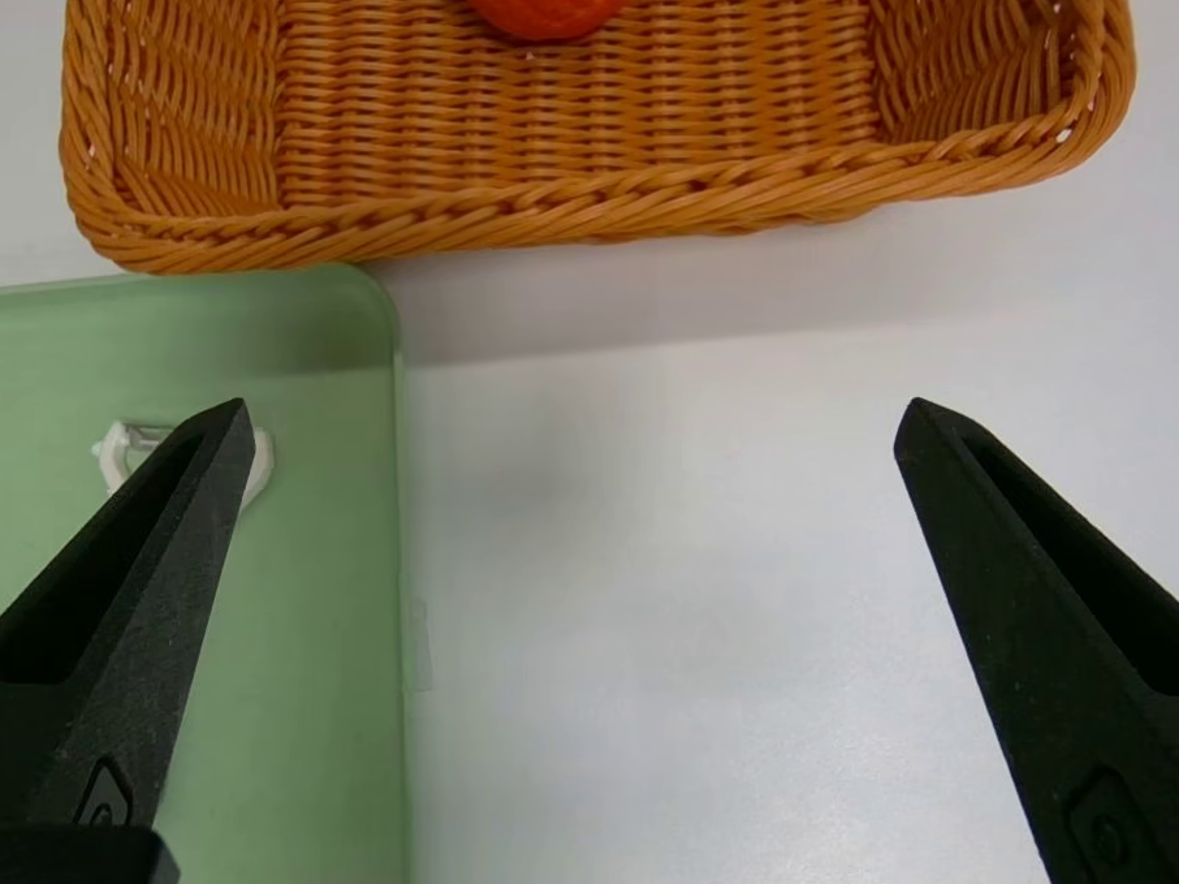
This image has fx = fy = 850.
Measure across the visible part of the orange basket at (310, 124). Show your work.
Actual span: about 28.9 cm
Edges: (61, 131), (1113, 131)
Span in the image = 1113 - 61 = 1052 px
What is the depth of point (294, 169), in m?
0.32
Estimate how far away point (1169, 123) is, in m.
0.30
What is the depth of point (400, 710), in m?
0.29
